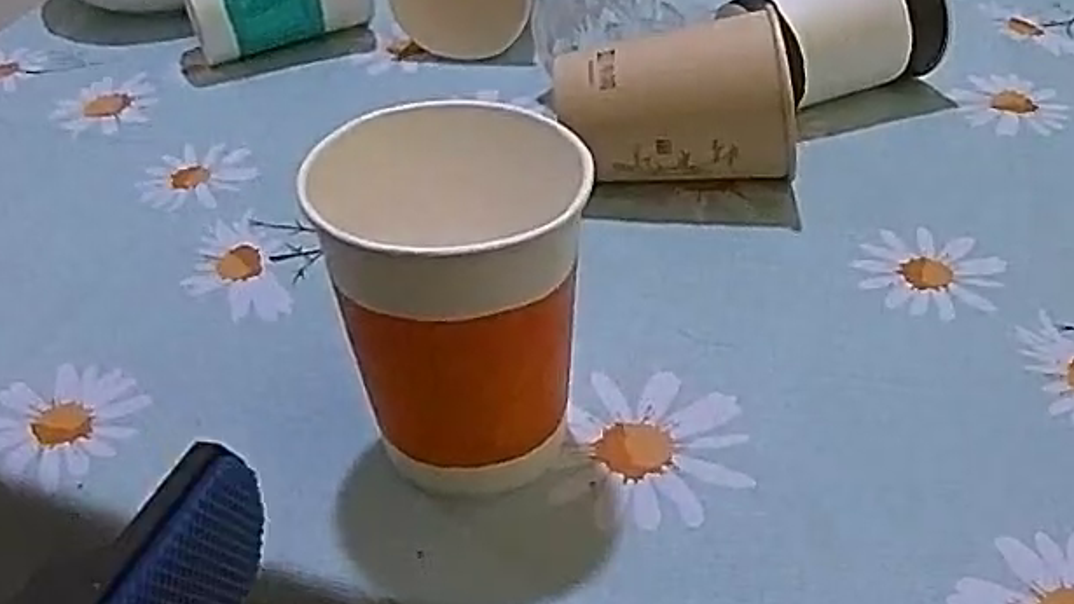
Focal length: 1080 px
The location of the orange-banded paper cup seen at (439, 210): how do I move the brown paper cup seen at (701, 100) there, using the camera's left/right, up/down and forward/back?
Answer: Left by 73 millimetres / down by 36 millimetres / back by 108 millimetres.
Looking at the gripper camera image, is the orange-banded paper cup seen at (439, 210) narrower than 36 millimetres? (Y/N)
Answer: N.
